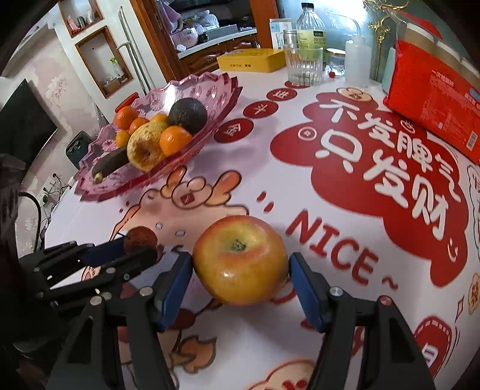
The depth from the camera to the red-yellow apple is 10.2 cm.
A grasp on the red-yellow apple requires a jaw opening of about 5.9 cm.
